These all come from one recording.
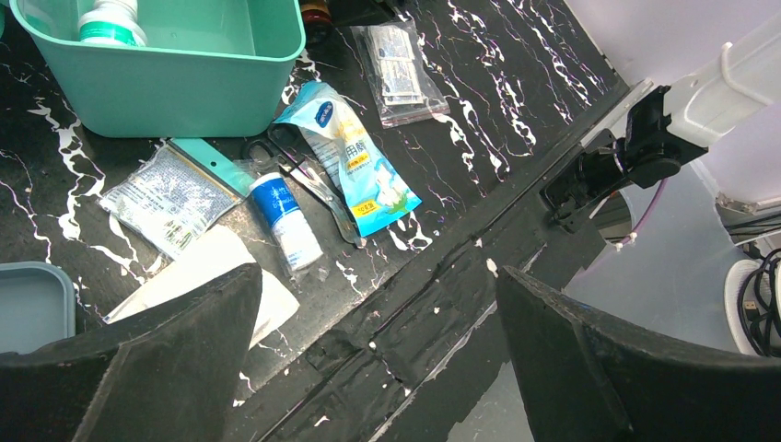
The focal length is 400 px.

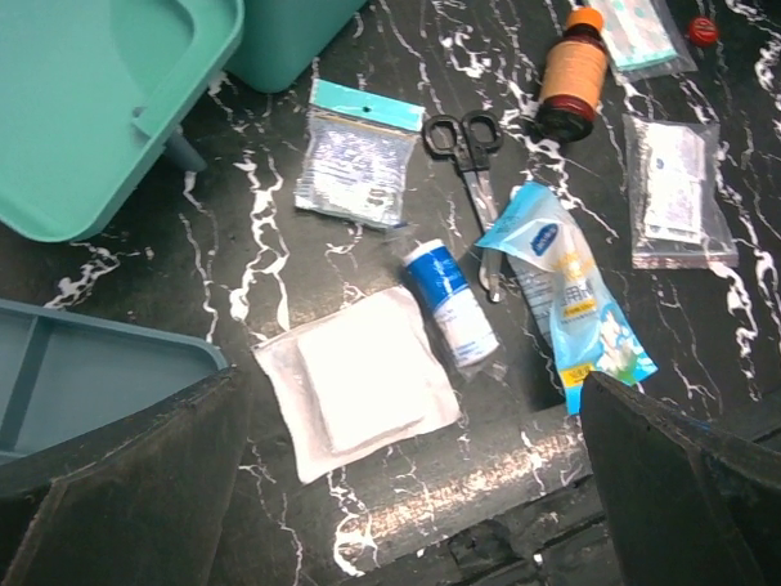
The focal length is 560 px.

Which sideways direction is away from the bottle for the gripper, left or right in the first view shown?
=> Right
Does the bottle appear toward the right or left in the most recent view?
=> Right
